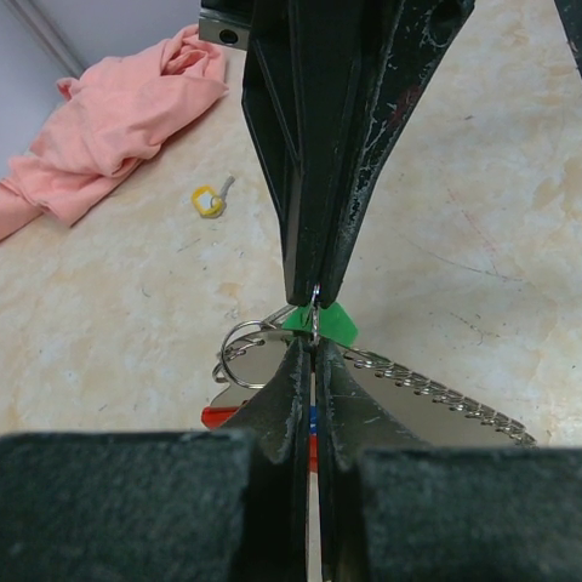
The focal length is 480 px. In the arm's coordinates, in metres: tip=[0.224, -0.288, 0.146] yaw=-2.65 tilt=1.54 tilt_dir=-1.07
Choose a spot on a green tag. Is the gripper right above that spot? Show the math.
Green tag: pixel (337, 326)
Where the gripper would land: (424, 474)
Gap right in the image ~ 0.006 m (as if seen from straight overhead; perspective puts the point's pixel left of the landing spot)
Gap up in the image ~ 0.011 m
Image right, in the arm's axes = (cos(yaw), sin(yaw)) = (cos(-2.65), sin(-2.65)) = (-0.882, -0.472)
Image up, in the arm's axes = (-sin(yaw), cos(yaw)) = (0.472, -0.882)
Move = gap right * image right + gap up * image up = 0.006 * (-0.882, -0.472) + 0.011 * (0.472, -0.882) = (0.000, -0.013) m
Goal = tip + move = (0.224, -0.288) + (0.000, -0.013) = (0.224, -0.301) m
Length of the move = sqrt(0.000**2 + (-0.013)**2) = 0.013 m
Lined up (within 0.02 m)? 0.013 < 0.02, so yes
